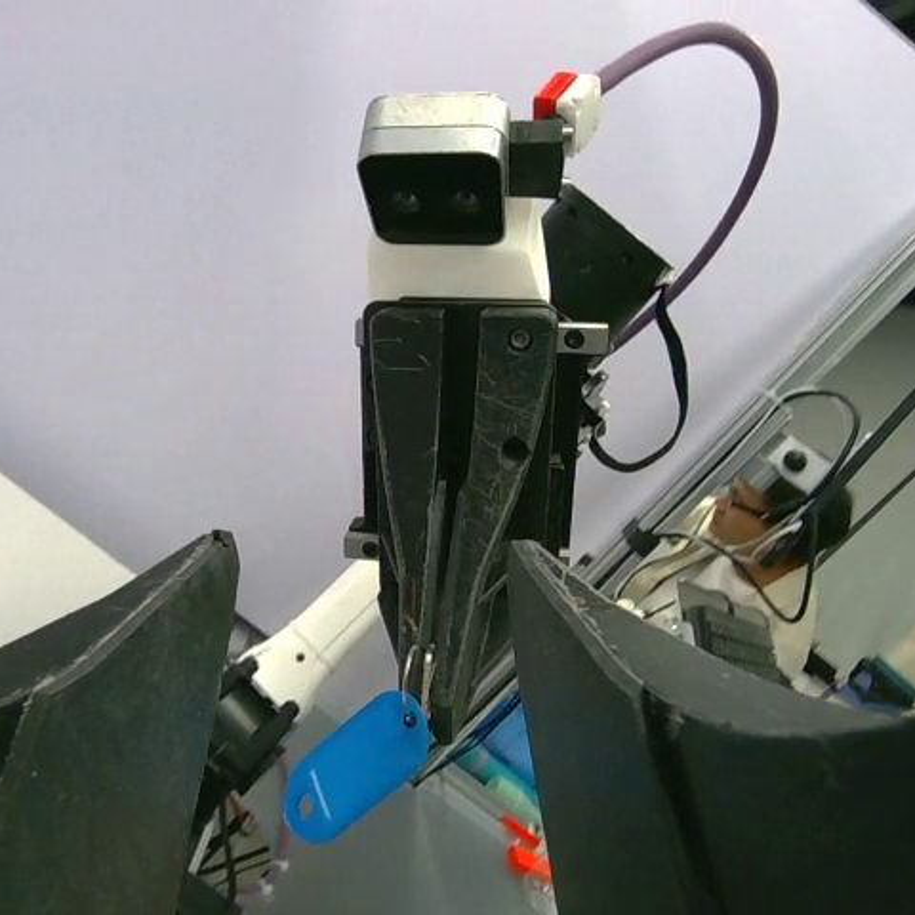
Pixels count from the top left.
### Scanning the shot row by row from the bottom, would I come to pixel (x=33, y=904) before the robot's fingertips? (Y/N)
Y

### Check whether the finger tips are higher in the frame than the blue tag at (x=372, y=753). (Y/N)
Y

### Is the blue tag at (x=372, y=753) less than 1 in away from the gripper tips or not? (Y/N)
N

